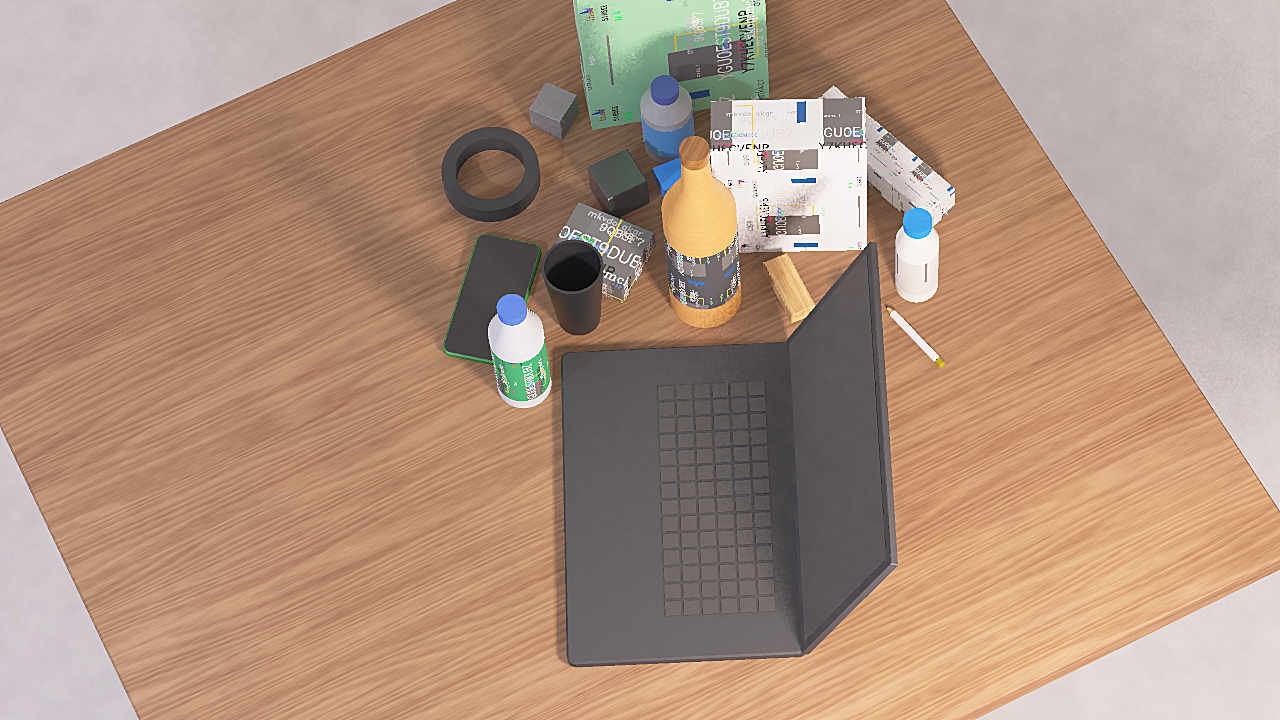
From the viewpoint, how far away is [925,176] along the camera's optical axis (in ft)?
13.43

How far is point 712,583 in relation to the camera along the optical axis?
154.04 inches

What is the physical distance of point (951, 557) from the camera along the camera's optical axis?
3926 mm

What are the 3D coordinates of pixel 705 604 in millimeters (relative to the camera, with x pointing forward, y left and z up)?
(3902, -66, -248)

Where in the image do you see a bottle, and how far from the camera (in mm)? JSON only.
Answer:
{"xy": [666, 118], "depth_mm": 4093}

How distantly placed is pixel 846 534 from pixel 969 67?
65.1cm

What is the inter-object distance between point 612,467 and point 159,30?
5.479 feet

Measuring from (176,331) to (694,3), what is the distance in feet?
2.14

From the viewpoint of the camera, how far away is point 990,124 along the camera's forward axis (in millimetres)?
4168

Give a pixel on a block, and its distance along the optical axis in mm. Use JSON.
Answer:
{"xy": [788, 287], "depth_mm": 4065}

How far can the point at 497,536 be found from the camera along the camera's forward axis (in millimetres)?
3965

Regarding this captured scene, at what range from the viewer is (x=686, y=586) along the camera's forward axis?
3.91 m

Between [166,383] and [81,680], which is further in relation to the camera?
[81,680]

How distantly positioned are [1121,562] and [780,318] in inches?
17.71

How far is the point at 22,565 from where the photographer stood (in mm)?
5026

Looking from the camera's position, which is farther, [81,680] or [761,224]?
[81,680]

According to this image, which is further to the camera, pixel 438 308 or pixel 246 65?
pixel 246 65

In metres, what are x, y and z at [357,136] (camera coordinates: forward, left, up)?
(4.203, 0.308, 0.244)

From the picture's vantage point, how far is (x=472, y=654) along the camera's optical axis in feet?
12.81
